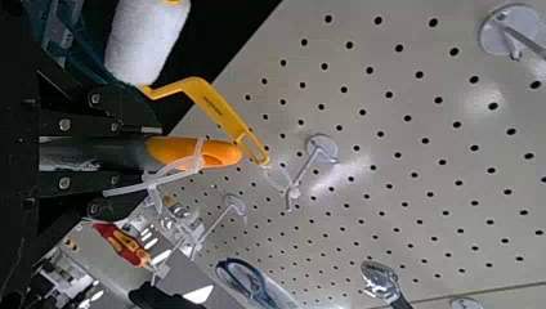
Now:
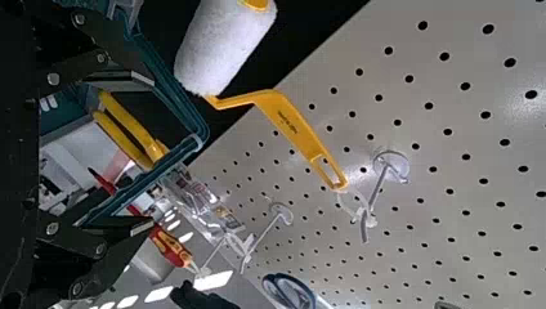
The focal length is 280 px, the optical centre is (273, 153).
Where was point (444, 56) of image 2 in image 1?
[349, 44]
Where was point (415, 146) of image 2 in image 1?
[339, 127]
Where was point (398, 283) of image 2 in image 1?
[345, 262]
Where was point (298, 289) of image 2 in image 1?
[248, 272]
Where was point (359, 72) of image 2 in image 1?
[283, 63]
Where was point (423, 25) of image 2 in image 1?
[328, 18]
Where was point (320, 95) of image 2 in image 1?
[253, 87]
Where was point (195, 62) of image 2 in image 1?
[120, 52]
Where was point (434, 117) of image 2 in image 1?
[349, 100]
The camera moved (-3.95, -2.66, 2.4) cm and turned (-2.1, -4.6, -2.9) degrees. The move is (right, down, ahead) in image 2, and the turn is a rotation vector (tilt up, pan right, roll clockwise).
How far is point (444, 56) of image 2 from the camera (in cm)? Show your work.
Same point in image 1: (349, 44)
Lens distortion: small
Without the rotation = (349, 44) rotated by (2.1, 4.6, 2.9) degrees = (381, 34)
Parallax in x = 381 - 444 = -63 px
Pixels from centre = 381 - 273 = 108 px
Depth = (focal length * move right - pixels from centre * move ahead) / parallax = (280 * (-3.95) - 108 * 2.4) / (-63) = (-1106 - 259.2) / (-63) = -1365.2 / (-63) = 21.7 cm
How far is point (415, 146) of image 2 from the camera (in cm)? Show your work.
Same point in image 1: (339, 127)
Lens distortion: small
Without the rotation = (339, 127) rotated by (2.1, 4.6, 2.9) degrees = (365, 120)
Parallax in x = 365 - 415 = -50 px
Pixels from centre = 365 - 273 = 92 px
Depth = (focal length * move right - pixels from centre * move ahead) / parallax = (280 * (-3.95) - 92 * 2.4) / (-50) = (-1106 - 220.8) / (-50) = -1326.8 / (-50) = 26.5 cm
